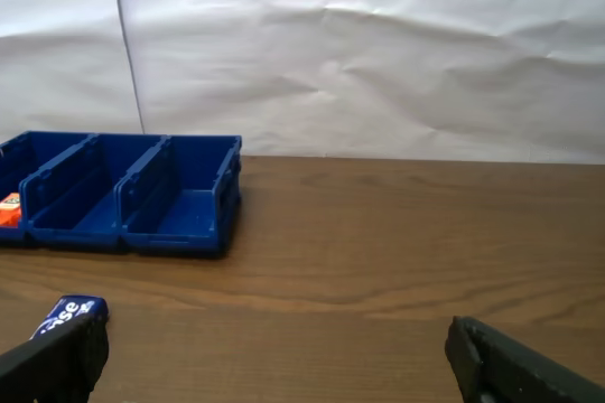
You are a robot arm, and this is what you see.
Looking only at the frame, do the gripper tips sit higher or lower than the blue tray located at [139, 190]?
lower

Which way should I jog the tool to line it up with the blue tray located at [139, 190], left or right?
left

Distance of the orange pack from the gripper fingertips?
approx. 16 inches

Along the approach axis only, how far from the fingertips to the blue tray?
approx. 9 inches

